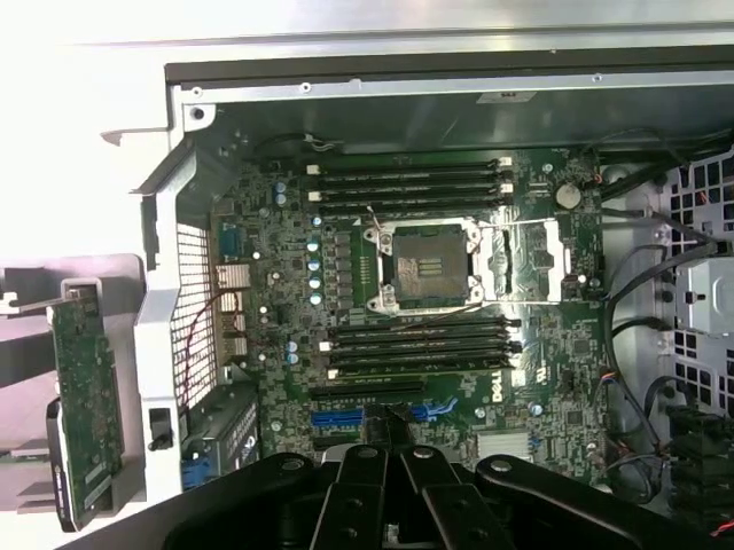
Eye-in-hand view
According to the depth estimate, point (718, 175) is thirty-two centimetres from the camera.
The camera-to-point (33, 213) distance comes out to thirty-seven centimetres.
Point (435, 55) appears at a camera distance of twenty-one centimetres.
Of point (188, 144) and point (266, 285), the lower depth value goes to point (188, 144).
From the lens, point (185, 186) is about twenty-two centimetres away.
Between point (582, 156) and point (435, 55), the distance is twenty-one centimetres.
